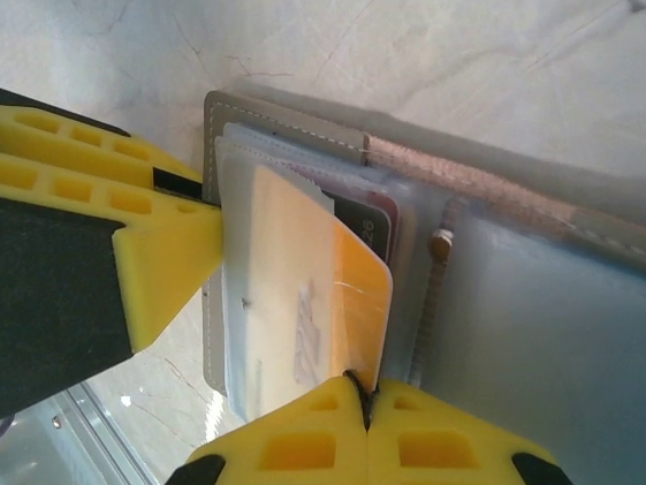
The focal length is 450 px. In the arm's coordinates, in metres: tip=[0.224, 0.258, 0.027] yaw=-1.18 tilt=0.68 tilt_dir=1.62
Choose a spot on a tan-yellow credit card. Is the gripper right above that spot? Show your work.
Tan-yellow credit card: pixel (331, 292)
Where the gripper would land: (404, 375)
Error right in the image ≈ -0.012 m
Error up in the image ≈ 0.021 m
Image right, in the arm's axes = (cos(yaw), sin(yaw)) = (cos(-1.18), sin(-1.18)) = (0.381, -0.925)
Image up, in the arm's axes = (-sin(yaw), cos(yaw)) = (0.925, 0.381)
Move = error right × image right + error up × image up = -0.012 × (0.381, -0.925) + 0.021 × (0.925, 0.381) = (0.015, 0.019) m
New position = tip + move = (0.224, 0.258) + (0.015, 0.019) = (0.239, 0.277) m
Distance to move = √(0.015² + 0.019²) = 0.024 m
Lined up (within 0.02 m)? 0.024 ≥ 0.02, so no
